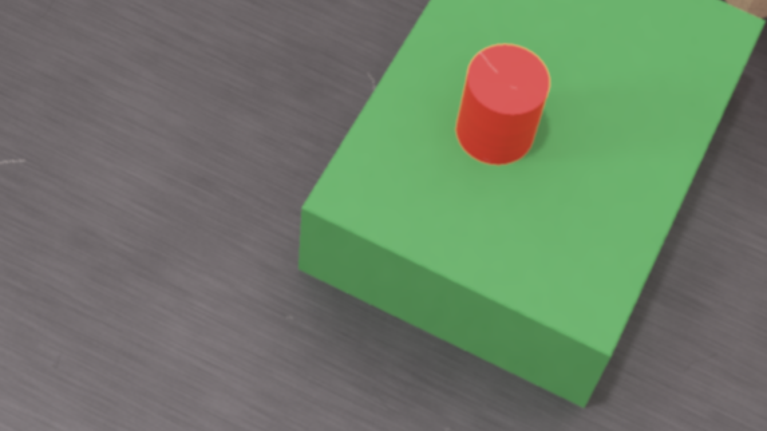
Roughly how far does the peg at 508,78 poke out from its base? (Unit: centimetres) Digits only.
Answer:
3
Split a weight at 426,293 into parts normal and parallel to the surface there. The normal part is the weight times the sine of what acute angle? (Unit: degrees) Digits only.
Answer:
0
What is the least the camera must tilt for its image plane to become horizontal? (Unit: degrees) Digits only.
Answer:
28
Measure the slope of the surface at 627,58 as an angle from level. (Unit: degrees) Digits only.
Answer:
0
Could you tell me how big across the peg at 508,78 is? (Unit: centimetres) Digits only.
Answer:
2
